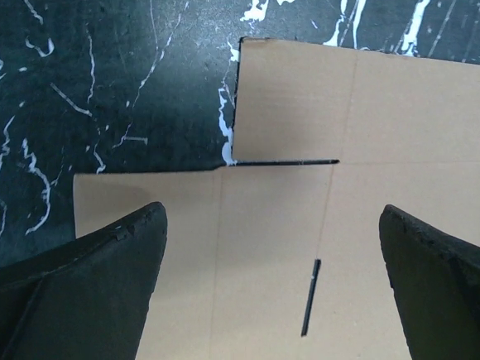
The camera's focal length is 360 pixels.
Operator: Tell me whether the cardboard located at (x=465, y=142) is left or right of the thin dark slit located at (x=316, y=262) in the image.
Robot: Right.
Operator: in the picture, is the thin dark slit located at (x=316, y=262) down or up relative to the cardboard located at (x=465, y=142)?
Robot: Down.
